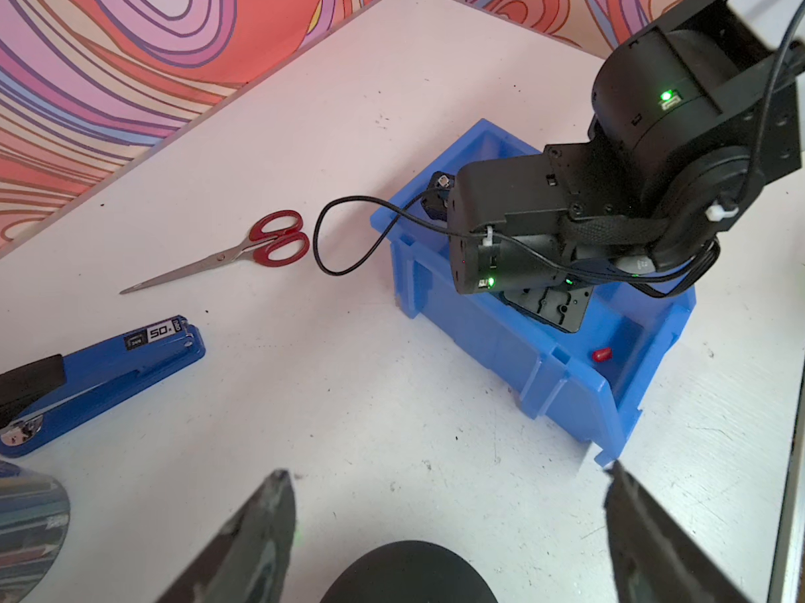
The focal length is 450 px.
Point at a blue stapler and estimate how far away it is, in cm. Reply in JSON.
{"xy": [30, 403], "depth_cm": 32.5}
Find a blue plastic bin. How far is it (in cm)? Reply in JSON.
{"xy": [587, 395], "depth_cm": 30.0}
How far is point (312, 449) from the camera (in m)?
0.358
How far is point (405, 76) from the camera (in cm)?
64.7
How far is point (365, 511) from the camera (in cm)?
33.4
